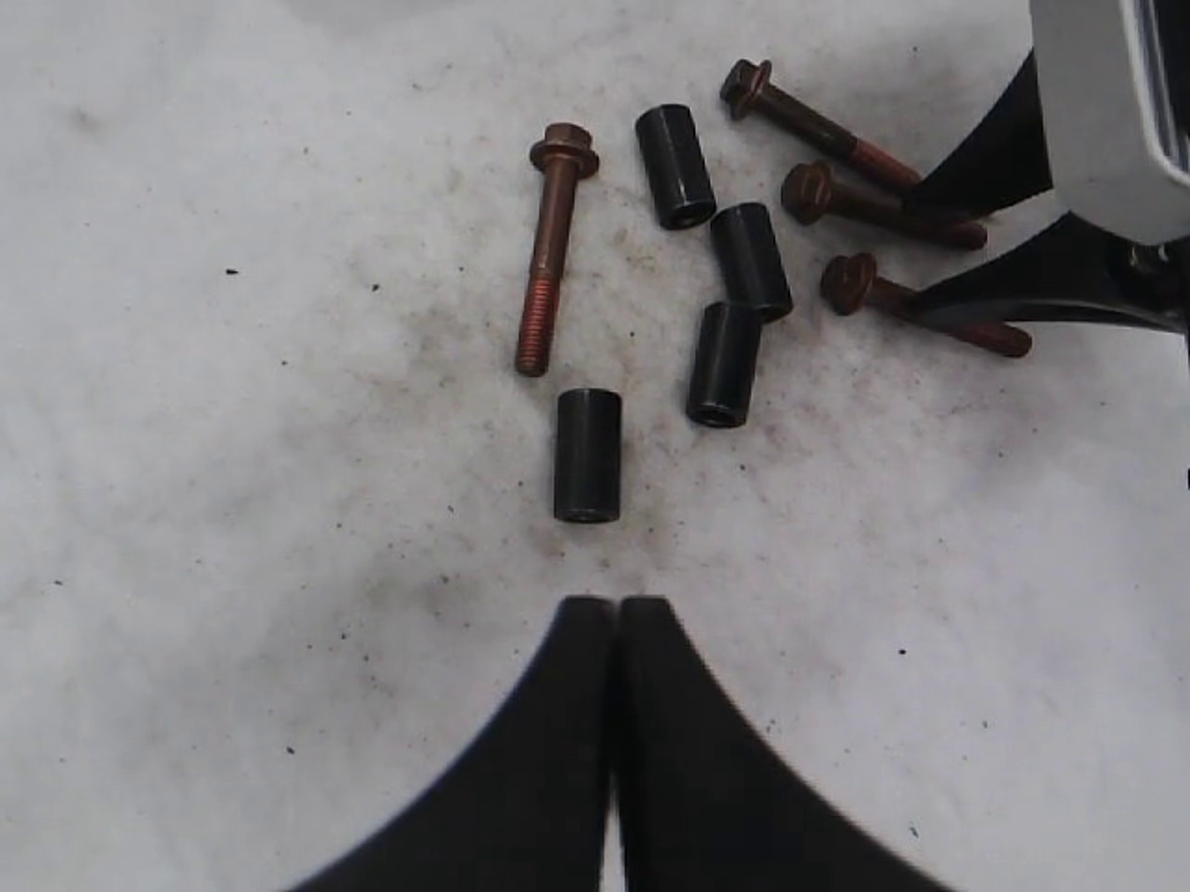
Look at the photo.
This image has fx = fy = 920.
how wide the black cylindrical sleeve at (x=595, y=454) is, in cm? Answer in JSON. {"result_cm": 1.7}
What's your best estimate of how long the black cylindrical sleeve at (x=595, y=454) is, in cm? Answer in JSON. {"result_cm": 3.5}
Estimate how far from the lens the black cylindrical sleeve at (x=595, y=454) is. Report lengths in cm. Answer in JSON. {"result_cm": 23.8}
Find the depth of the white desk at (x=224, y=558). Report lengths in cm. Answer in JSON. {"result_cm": 21.9}
